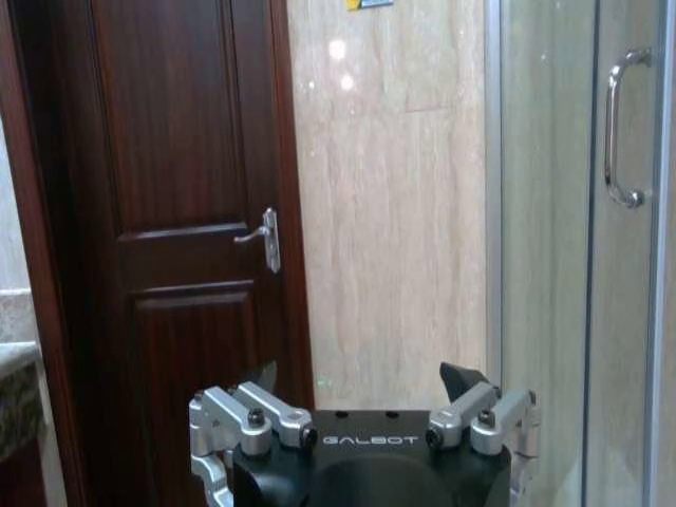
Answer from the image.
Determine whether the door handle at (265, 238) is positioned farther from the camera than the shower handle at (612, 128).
yes
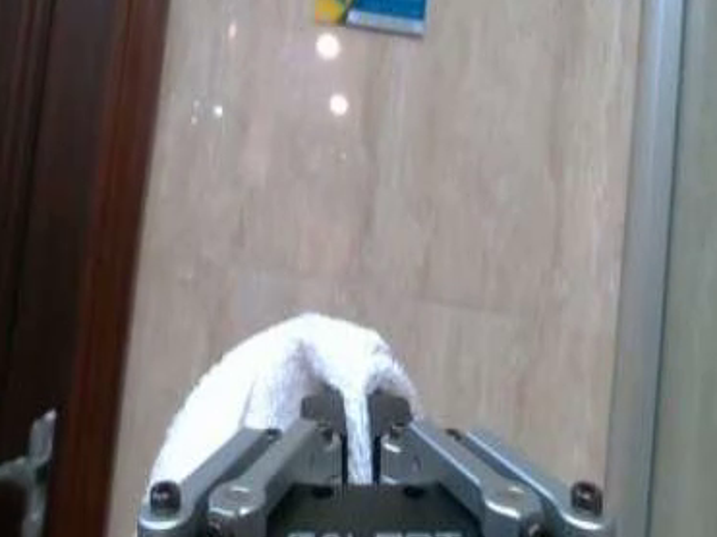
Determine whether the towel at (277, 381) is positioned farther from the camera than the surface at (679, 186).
no
